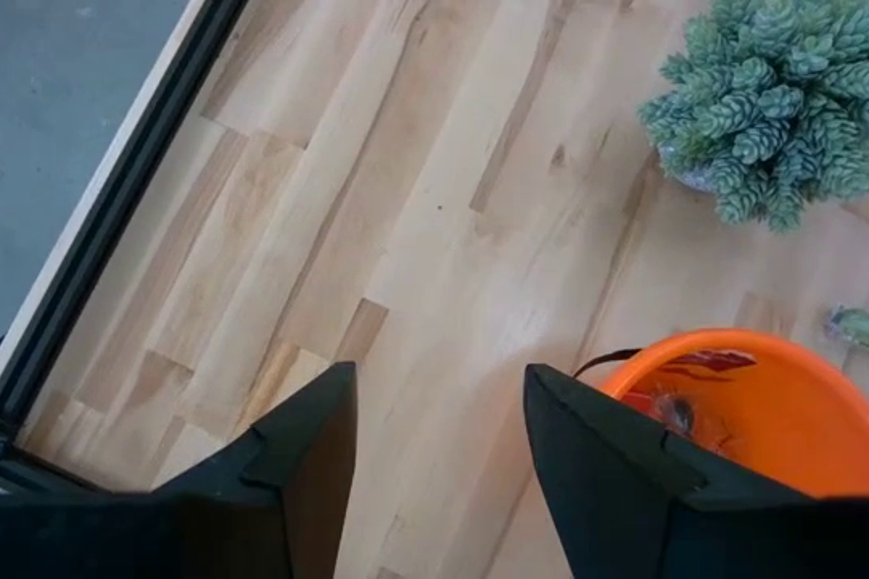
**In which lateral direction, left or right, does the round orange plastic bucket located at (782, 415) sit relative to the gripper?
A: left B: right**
B

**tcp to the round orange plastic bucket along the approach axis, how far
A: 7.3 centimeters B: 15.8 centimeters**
B

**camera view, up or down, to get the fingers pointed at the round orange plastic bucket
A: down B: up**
A

